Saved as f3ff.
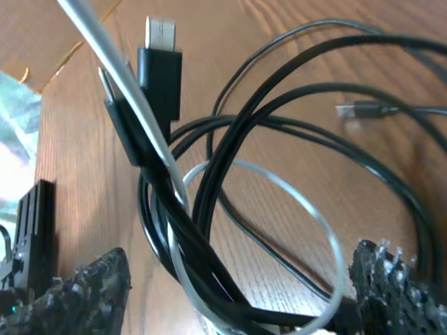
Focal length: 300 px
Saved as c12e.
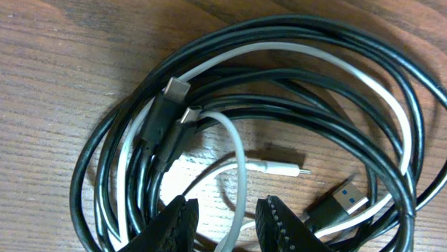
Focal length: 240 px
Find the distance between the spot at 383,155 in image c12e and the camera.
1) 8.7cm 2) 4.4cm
1)
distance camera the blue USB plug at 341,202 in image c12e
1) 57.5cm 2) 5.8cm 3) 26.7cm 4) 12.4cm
4)
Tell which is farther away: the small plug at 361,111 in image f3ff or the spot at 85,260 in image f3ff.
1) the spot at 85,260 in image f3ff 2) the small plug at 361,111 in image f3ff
1)
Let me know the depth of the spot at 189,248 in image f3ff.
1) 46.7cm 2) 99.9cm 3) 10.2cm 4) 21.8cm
3)
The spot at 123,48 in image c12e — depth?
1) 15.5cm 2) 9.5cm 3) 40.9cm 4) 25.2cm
2)
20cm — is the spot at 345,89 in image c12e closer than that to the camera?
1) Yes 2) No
1)
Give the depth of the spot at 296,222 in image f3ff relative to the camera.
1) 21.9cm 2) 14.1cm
1)
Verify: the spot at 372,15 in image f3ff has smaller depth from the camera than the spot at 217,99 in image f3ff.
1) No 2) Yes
2)
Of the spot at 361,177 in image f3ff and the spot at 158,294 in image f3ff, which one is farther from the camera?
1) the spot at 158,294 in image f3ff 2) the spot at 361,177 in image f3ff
1)
